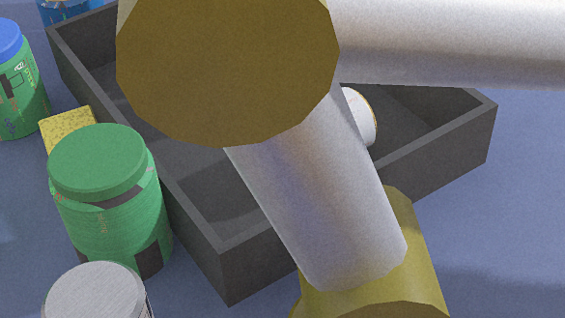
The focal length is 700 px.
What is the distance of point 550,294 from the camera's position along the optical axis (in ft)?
1.965

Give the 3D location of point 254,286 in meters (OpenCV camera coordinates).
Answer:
(-0.024, 0.111, 0.605)

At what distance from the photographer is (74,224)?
1.846 ft

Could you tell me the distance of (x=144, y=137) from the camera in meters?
0.759

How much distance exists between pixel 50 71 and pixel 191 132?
0.610 metres

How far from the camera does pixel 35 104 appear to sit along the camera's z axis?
0.757 m

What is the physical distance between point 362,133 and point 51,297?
336 mm

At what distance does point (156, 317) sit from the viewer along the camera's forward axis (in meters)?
0.597

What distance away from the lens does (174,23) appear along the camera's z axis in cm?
27.1

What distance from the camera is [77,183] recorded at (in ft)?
1.766

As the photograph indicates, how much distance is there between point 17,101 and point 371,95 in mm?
385

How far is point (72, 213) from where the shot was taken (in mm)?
550

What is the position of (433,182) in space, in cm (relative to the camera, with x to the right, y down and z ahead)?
(14.3, 2.2, 67.6)
